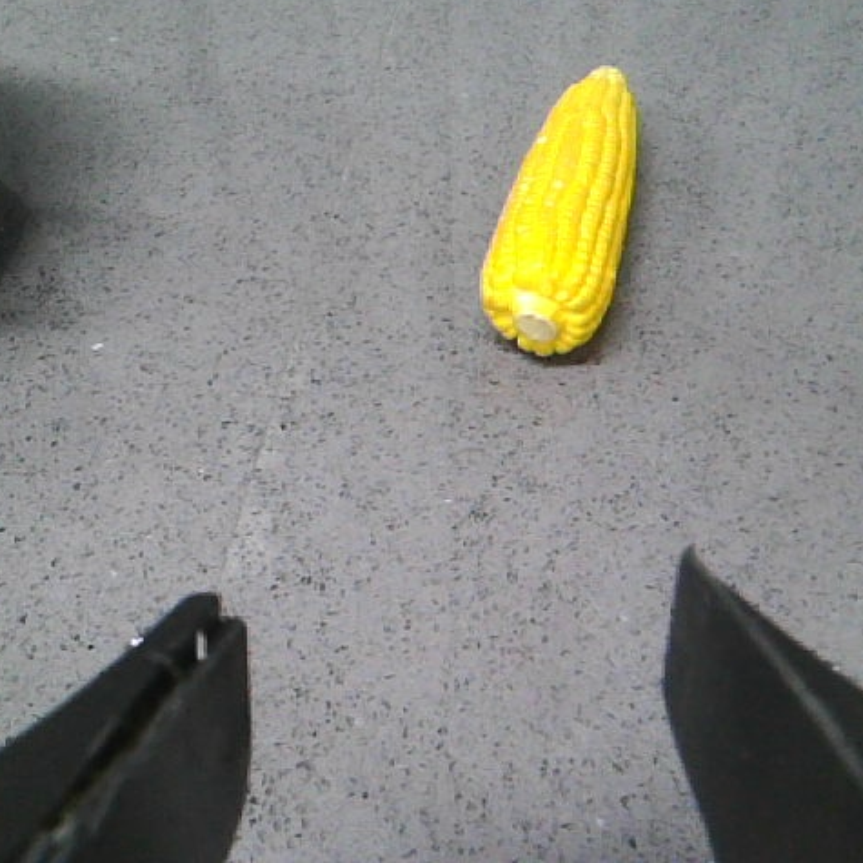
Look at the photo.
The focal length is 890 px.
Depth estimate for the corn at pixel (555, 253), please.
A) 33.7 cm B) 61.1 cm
A) 33.7 cm
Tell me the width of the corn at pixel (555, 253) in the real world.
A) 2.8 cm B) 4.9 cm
B) 4.9 cm
